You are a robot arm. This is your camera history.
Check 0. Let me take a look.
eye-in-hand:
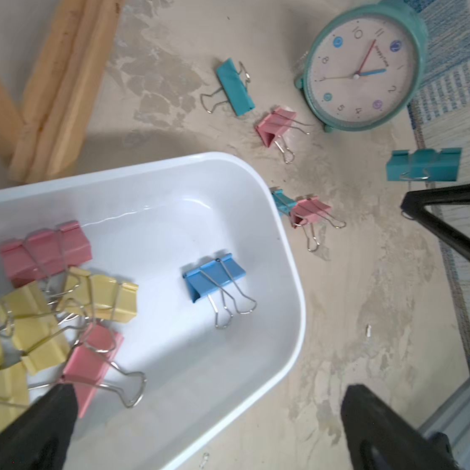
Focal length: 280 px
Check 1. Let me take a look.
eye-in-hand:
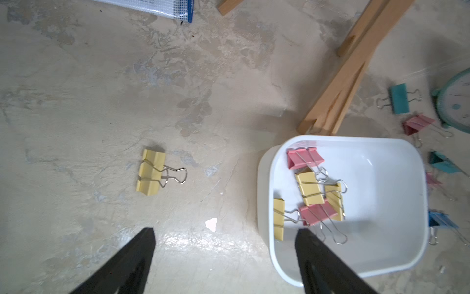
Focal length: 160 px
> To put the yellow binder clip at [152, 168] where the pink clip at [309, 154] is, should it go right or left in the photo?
right
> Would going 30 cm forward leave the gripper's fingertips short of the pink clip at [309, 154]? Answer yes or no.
no
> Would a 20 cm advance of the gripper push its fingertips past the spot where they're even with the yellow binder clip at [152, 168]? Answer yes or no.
yes
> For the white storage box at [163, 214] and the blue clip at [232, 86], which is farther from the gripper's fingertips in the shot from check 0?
the blue clip
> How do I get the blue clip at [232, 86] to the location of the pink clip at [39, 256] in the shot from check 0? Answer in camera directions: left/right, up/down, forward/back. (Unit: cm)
left by 13.4 cm, down by 15.9 cm, back by 11.0 cm
